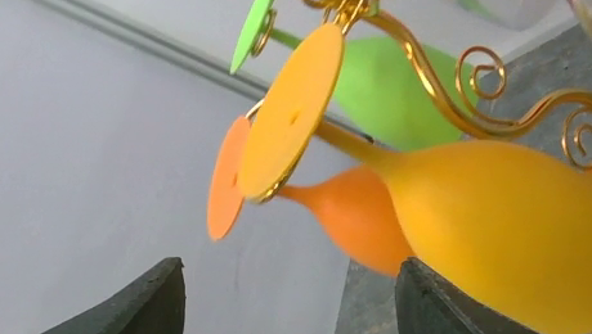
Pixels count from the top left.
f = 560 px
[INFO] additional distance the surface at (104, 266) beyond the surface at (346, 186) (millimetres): 438
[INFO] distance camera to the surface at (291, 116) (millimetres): 222
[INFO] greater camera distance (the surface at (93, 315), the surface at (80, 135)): surface at (80, 135)
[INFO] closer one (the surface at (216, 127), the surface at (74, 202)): surface at (74, 202)
